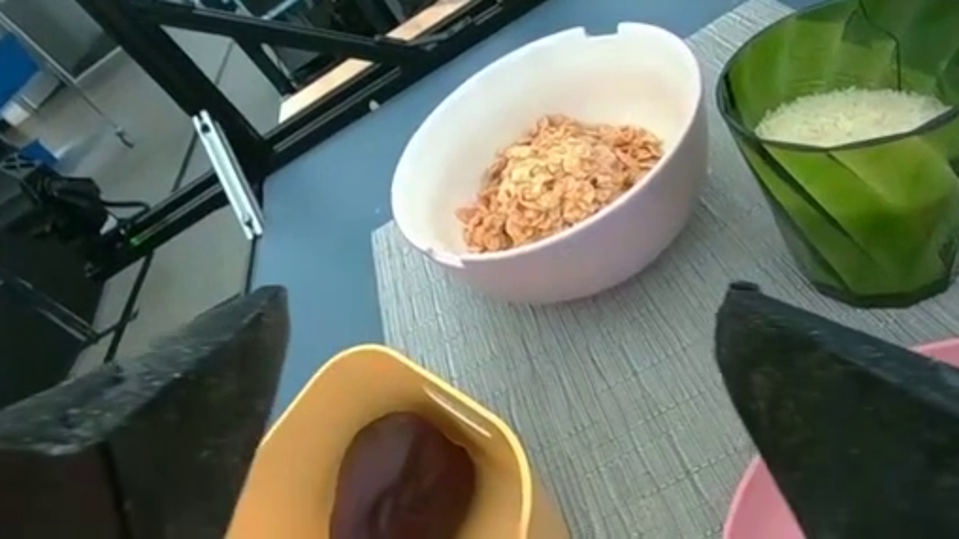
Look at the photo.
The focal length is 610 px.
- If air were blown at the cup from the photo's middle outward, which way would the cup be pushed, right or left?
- Right
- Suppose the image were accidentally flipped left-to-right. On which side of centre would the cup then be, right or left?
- Left
